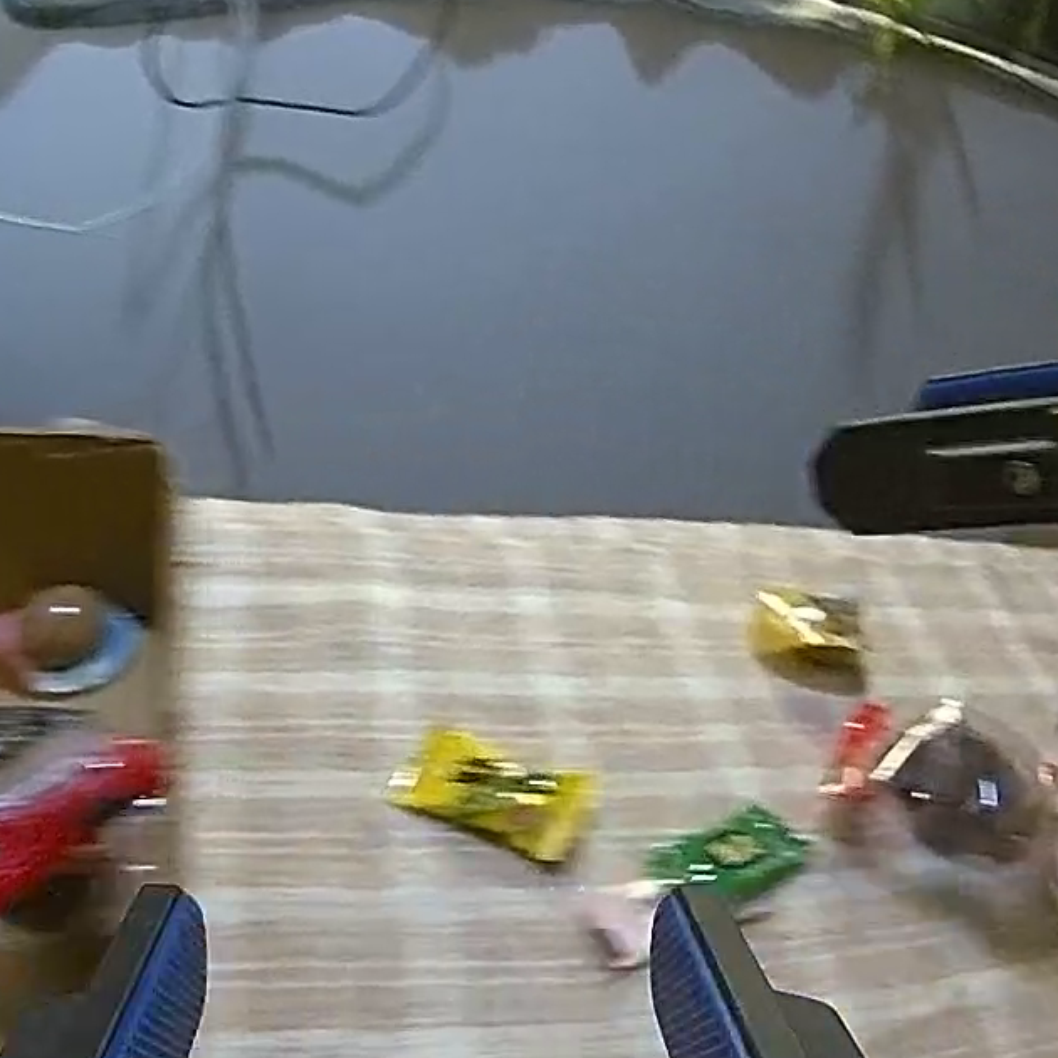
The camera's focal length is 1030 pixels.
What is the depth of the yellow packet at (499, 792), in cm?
26.6
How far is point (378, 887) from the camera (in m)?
0.242
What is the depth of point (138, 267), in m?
0.674
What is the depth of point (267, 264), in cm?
68.4
